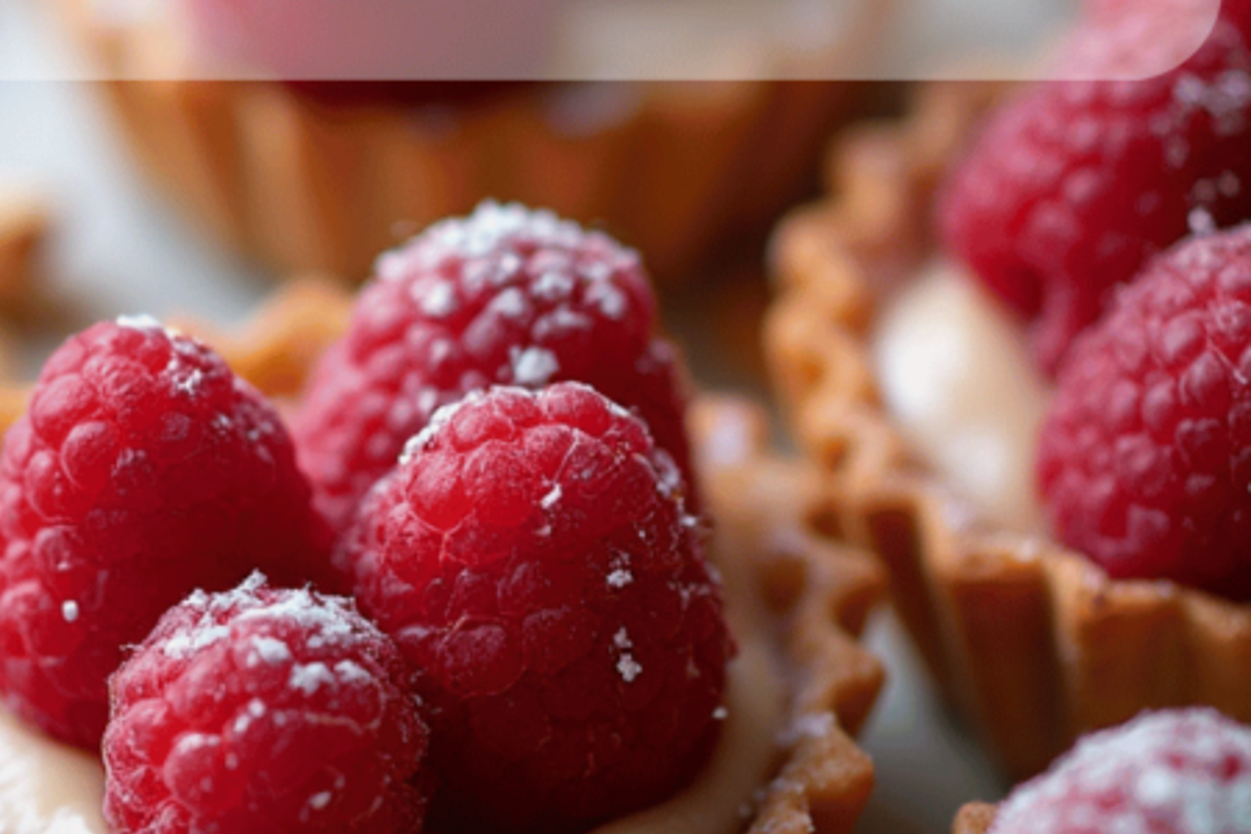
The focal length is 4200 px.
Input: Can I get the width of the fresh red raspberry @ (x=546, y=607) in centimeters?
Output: Around 2.0 centimetres, I'd say.
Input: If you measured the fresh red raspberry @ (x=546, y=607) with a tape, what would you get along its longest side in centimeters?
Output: My estimate is 2.7 centimetres.
